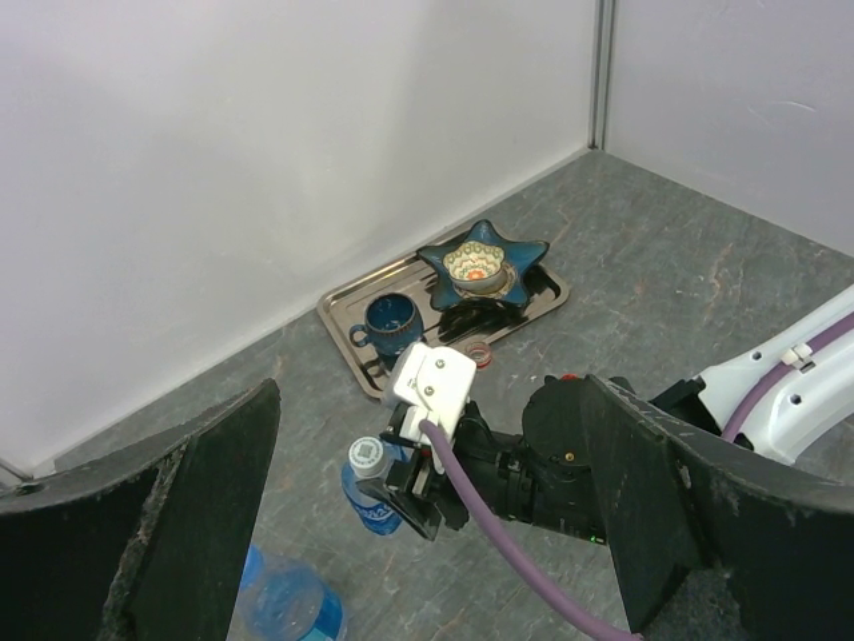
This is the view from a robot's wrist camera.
> If the white cap at (366, 454) is your reference, is the bottle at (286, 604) up or down in this image?
down
> Tell me: which way should the gripper move sideways to avoid the bottle, left or right?
right
> Which direction in the image should the white cap at (366, 454) move to be in line with the gripper? Say right or left.
right
> If the gripper were moved 20 centimetres forward, would its fingertips stop short of the white cap at (366, 454)?
no
